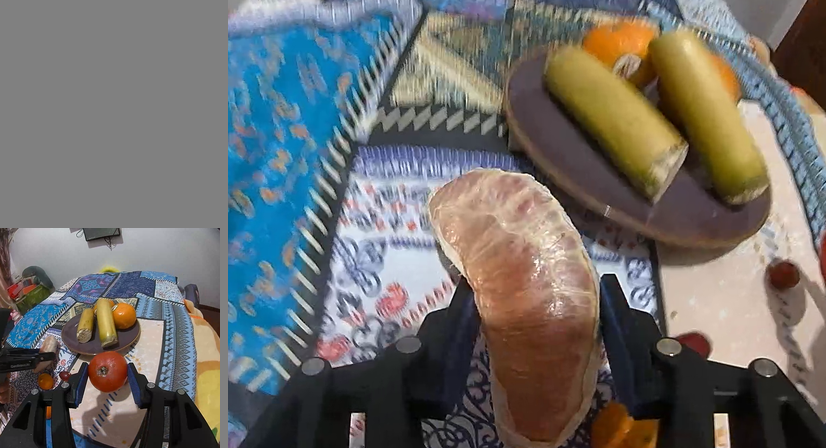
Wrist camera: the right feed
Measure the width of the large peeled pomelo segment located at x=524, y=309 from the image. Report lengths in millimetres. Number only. 41
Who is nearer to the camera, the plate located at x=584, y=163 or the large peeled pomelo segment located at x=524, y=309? large peeled pomelo segment
